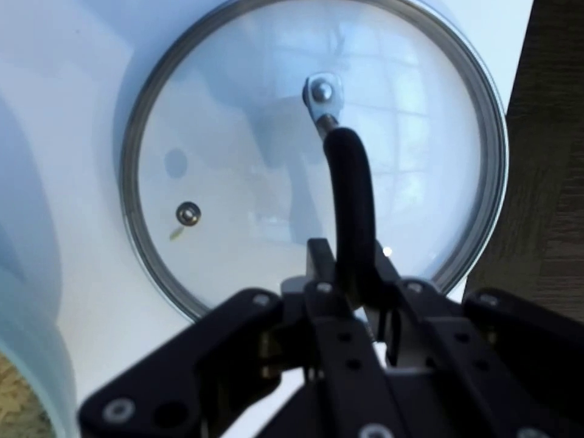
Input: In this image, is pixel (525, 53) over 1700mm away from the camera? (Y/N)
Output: N
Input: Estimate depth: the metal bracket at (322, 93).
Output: The depth of the metal bracket at (322, 93) is 175mm.
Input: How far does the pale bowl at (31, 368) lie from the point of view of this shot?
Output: Along the camera's viewing axis, the pale bowl at (31, 368) is 130mm out.
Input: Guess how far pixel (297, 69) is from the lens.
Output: The estimated depth of pixel (297, 69) from the camera is 181mm.
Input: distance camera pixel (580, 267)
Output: In camera coordinates, pixel (580, 267) has a depth of 997mm.
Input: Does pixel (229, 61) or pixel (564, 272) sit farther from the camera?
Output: Depth comparison of pixel (229, 61) and pixel (564, 272): the farther is pixel (564, 272).
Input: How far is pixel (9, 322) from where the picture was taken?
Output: In camera coordinates, pixel (9, 322) has a depth of 134mm.
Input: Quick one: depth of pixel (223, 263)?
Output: Relative to the camera, pixel (223, 263) sits at a depth of 201mm.
